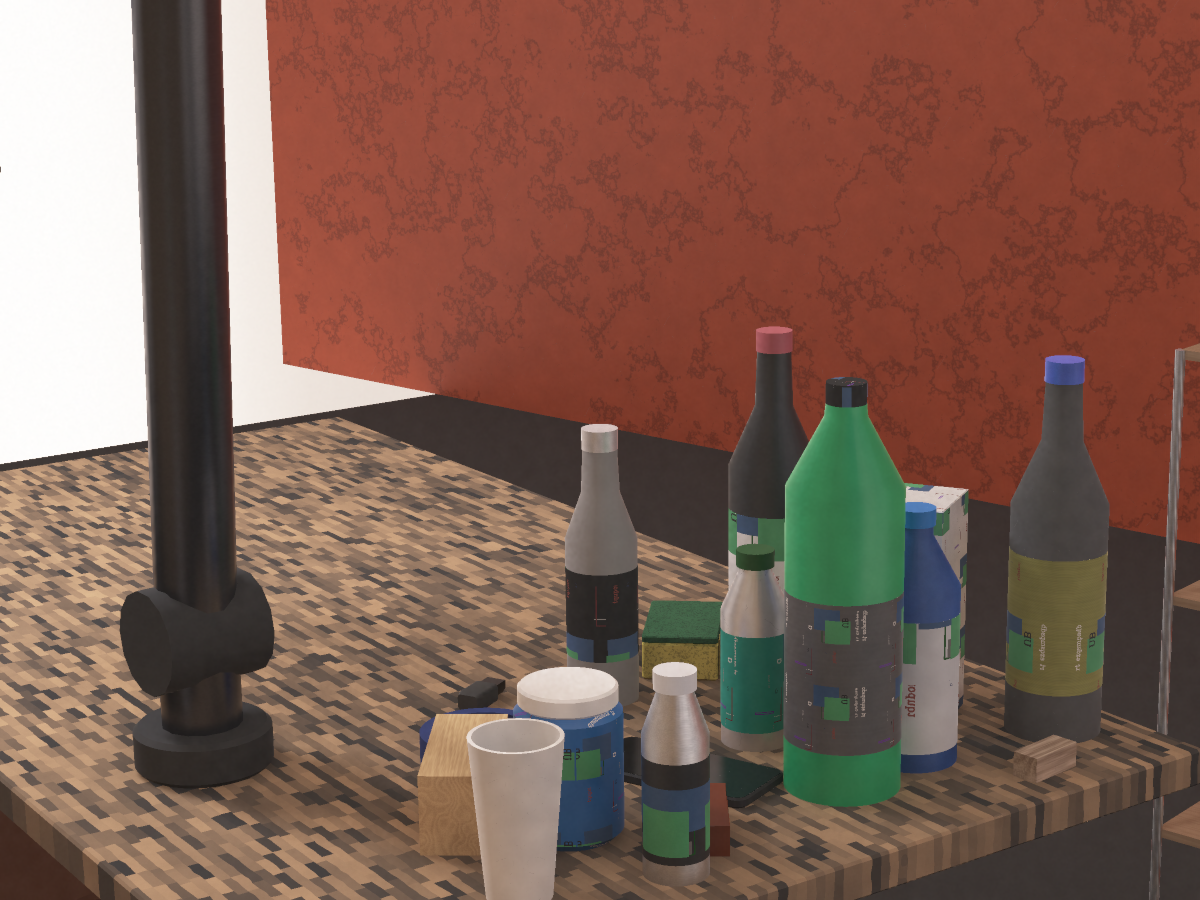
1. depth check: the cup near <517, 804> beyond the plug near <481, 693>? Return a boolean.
false
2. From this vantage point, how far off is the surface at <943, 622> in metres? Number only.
1.74
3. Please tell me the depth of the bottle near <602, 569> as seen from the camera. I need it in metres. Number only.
1.88
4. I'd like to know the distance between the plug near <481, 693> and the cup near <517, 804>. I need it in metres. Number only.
0.39
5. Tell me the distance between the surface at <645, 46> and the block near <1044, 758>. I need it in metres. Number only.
4.51
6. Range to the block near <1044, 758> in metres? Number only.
1.74
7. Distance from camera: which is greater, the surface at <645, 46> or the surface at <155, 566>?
surface at <645, 46>
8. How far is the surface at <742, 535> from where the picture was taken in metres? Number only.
1.92
